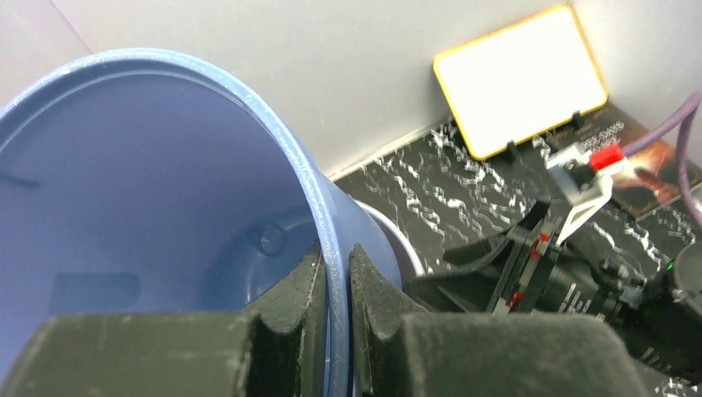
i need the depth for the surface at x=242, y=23 Close to 48.2 cm.
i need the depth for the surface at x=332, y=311 Close to 10.7 cm.
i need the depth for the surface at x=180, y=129 Close to 20.3 cm.
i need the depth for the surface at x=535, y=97 Close to 68.6 cm.
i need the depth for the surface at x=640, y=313 Close to 23.9 cm.
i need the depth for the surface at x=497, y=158 Close to 70.3 cm.
